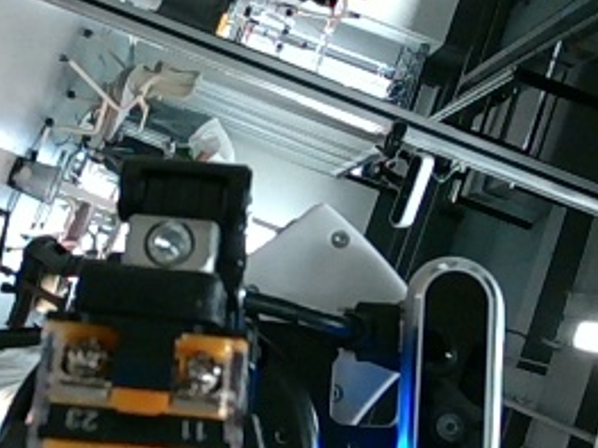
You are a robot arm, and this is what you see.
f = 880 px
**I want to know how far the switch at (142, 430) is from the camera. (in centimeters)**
12.3 centimeters.

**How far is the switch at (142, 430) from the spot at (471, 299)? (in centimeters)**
19.3 centimeters.

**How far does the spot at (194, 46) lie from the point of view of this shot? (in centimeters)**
135.5 centimeters.

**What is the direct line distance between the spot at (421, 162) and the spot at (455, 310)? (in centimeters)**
101.8 centimeters.

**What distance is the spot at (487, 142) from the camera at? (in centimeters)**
138.1 centimeters.

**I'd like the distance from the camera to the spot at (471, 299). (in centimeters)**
30.0 centimeters.

